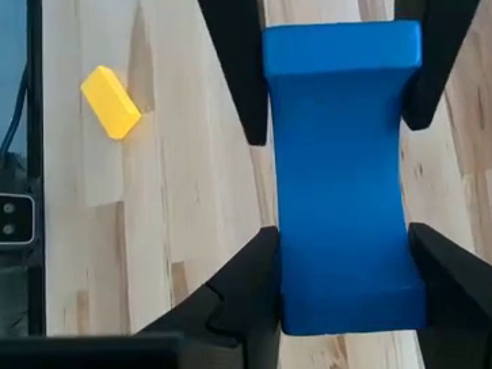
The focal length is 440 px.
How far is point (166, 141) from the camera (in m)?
0.360
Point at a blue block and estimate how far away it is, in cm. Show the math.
Location: (342, 67)
Edge pixels: (341, 25), (354, 331)
Size in pixels = √((354 - 341)² + (331 - 25)²) = 306 px
Real size ≈ 6.1 cm
Distance = focal length × real size / size in pixels = 440 × 6.1 / 306 = 8.8 cm
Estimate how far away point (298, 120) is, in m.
0.099
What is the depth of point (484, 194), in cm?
26.4
